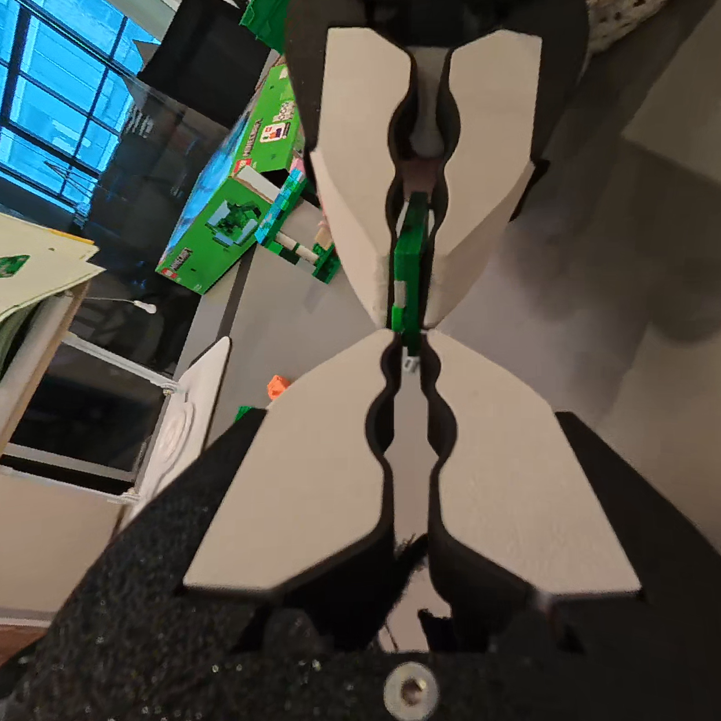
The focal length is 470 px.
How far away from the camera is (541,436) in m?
0.086

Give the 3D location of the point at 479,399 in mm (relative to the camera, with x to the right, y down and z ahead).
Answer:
(26, 8, 97)

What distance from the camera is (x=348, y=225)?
0.442 feet

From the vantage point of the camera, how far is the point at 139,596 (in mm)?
65

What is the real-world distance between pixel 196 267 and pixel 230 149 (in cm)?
17.5

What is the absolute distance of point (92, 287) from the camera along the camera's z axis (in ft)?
13.072

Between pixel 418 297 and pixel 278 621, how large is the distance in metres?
0.090

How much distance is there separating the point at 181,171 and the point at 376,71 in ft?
14.948

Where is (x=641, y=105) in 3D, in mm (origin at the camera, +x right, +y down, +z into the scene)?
(130, -117, 204)

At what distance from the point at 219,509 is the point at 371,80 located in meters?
0.127

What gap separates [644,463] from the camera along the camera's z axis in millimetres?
142

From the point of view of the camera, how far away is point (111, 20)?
162.89 inches

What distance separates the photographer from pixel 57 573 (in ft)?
10.792

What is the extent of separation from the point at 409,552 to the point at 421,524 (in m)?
0.013

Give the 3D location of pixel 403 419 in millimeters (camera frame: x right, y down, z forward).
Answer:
(25, 32, 251)

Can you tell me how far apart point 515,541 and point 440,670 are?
0.023 metres

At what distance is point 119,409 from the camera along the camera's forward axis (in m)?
3.932

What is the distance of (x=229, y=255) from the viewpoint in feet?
2.231
